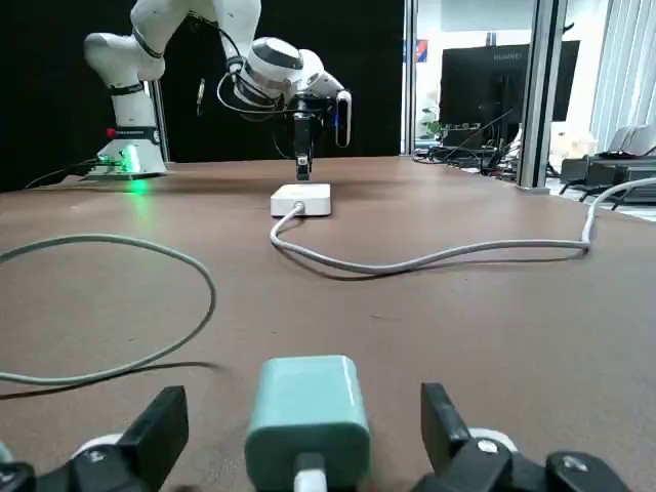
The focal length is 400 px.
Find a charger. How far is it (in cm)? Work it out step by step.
Position in the image: (309, 411)
Edges: (250, 424), (367, 422)
Size in the image = sqrt((367 - 250)^2 + (424 - 422)^2) = 117 px
True size ≈ 4.0 cm
Distance = focal length * true size / size in the image = 400 * 4.0 / 117 = 13.7 cm
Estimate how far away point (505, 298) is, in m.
0.284
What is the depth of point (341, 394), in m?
0.146
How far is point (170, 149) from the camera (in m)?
1.835
